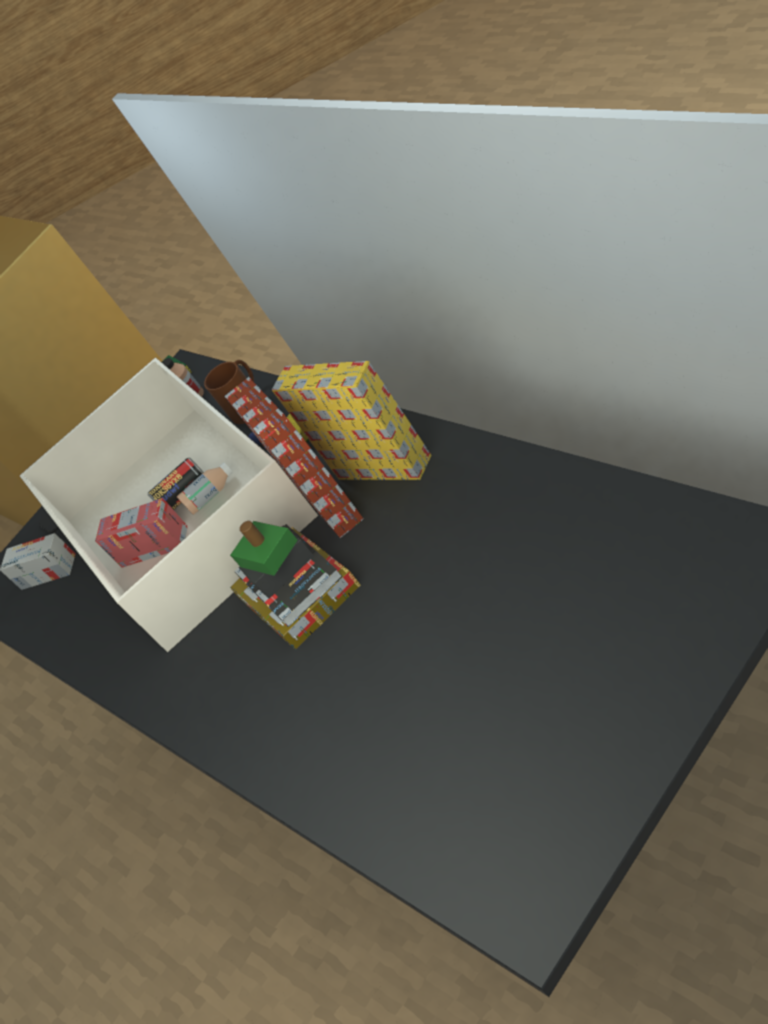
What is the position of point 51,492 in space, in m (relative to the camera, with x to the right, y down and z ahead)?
(-0.751, -0.044, 2.957)

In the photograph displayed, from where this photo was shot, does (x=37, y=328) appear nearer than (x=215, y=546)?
No

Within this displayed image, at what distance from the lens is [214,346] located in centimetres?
471.3

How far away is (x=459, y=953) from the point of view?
9.005ft

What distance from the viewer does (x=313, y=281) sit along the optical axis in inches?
122.29

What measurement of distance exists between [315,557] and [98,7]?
387.2cm

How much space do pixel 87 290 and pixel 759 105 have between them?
85.25 inches

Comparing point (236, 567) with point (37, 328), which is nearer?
point (236, 567)

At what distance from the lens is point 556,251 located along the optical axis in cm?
237.9

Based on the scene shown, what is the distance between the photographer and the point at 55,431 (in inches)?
153.51

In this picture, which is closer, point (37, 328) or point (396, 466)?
point (396, 466)

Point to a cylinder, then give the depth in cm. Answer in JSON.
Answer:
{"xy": [251, 533], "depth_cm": 236.3}

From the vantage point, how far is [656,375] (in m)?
2.505

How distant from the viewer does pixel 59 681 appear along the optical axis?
3921 mm

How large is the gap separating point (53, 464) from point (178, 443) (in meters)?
0.283

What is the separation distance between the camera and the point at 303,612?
2.389 meters

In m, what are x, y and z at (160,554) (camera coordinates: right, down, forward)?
(-0.472, 0.090, 2.764)

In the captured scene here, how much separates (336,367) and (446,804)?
84.4cm
